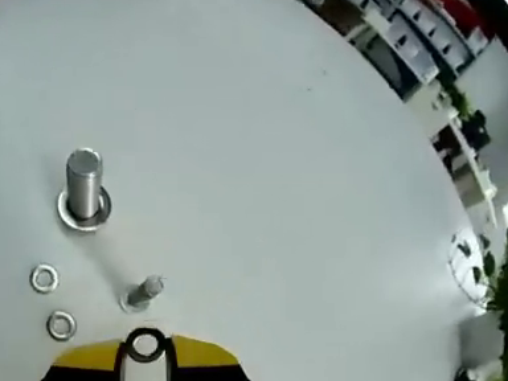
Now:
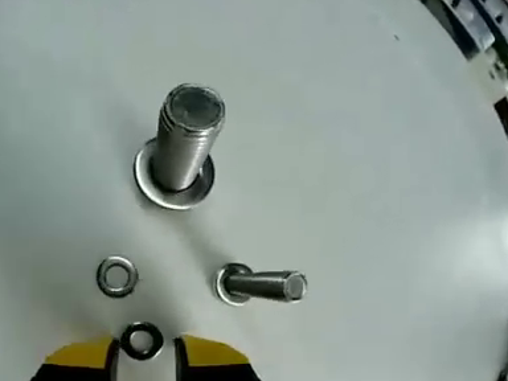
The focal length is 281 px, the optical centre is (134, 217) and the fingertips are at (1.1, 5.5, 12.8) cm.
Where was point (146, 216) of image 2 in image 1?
[64, 236]
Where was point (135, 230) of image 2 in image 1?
[57, 246]
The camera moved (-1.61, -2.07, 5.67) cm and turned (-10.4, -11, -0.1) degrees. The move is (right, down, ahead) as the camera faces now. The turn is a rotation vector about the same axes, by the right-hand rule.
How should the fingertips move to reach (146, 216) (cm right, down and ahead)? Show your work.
Match in image 1: (64, 236)
Lens distortion: small
Without the rotation = (64, 236) rotated by (10.4, 11, 0.1) degrees = (119, 185)
Disparity in y = 185 - 216 = -31 px
Pixels from centre = 185 - 217 = -32 px
Depth = (focal length * move down - pixels from centre * move ahead) / disparity = (281 * (-2.07) - (-32) * 5.67) / (-31) = (-581.67 - (-181.44)) / (-31) = -400.23 / (-31) = 12.9 cm
Right of the camera = (x - centre x) * depth / focal length = (146 - 134) * 12.9 / 281 = 0.6 cm
Down from the camera = (y - centre y) * depth / focal length = (216 - 217) * 12.9 / 281 = 0.0 cm
From the fingertips = (right, down, depth) - fingertips = (0.6, 0.0, 12.9) - (1.1, 5.5, 12.8) = (-0.5, -5.5, 0.1) cm
Is that point where the fingertips would close? no
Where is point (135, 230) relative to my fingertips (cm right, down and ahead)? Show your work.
Match in image 1: (57, 246)
Lens distortion: small
Without the rotation = (57, 246) rotated by (10.4, 11, 0.1) degrees = (113, 194)
Disparity in y = 194 - 230 = -36 px
Pixels from centre = 194 - 217 = -23 px
Depth = (focal length * move down - pixels from centre * move ahead) / disparity = (281 * (-2.07) - (-23) * 5.67) / (-36) = (-581.67 - (-130.41)) / (-36) = -451.26 / (-36) = 12.5 cm
Right of the camera = (x - centre x) * depth / focal length = (135 - 134) * 12.5 / 281 = 0.0 cm
Down from the camera = (y - centre y) * depth / focal length = (230 - 217) * 12.5 / 281 = 0.6 cm
From the fingertips = (right, down, depth) - fingertips = (0.0, 0.6, 12.5) - (1.1, 5.5, 12.8) = (-1.1, -4.9, -0.3) cm
Is that point where the fingertips would close? no
